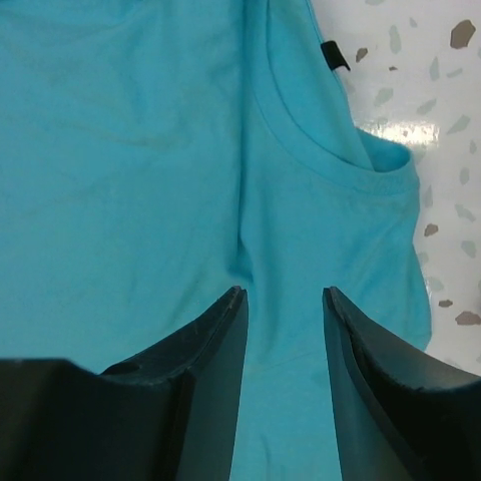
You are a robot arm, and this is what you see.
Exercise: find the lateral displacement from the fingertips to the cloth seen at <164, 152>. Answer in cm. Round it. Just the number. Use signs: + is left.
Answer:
9
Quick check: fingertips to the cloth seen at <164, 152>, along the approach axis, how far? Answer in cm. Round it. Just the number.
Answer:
15
